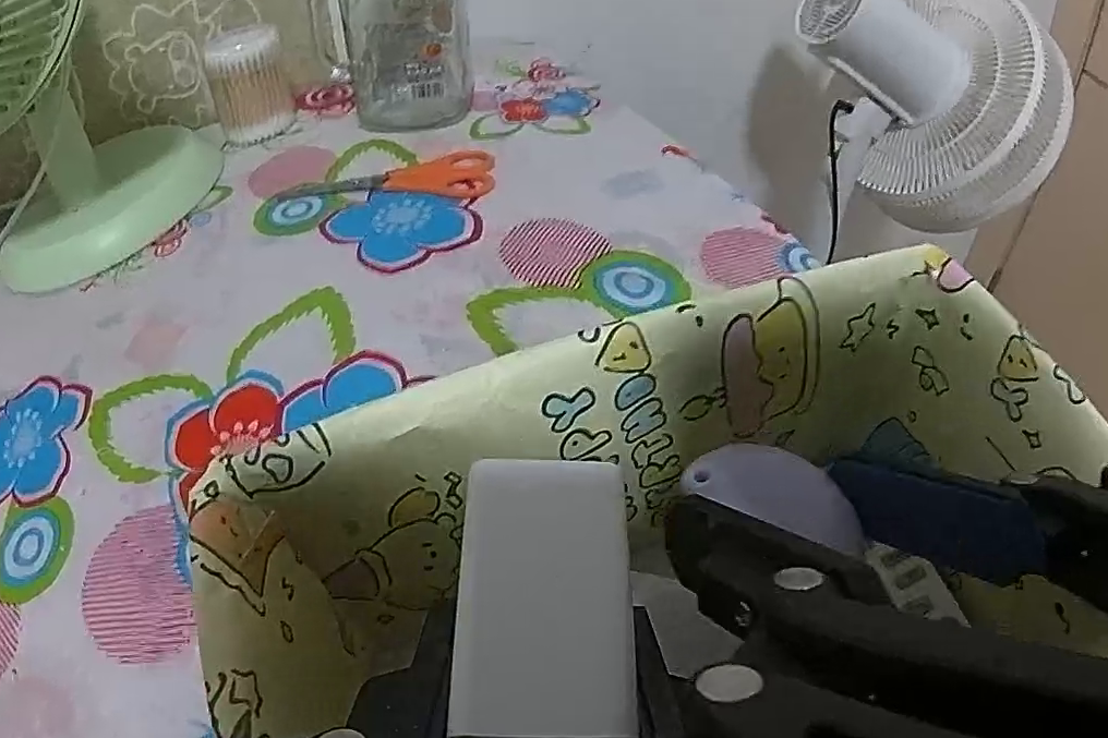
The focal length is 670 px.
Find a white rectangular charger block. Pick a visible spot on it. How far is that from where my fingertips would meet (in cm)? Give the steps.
Where the fingertips would meet: at (529, 622), depth ≈ 13.1 cm
White rectangular charger block: at (543, 667), depth ≈ 8.7 cm
Ahead = object depth − fingertip depth = 8.7 − 13.1 = -4.4 cm
Right of the fingertips ≈ 0.2 cm
Down from the fingertips ≈ -0.5 cm
Straight-line distance = √(ahead² + right² + down²) = √((-4.4)² + 0.2² + (-0.5)²) = 4.4 cm
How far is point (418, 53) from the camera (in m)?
0.348
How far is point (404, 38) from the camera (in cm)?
34.0
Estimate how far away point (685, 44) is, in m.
0.563
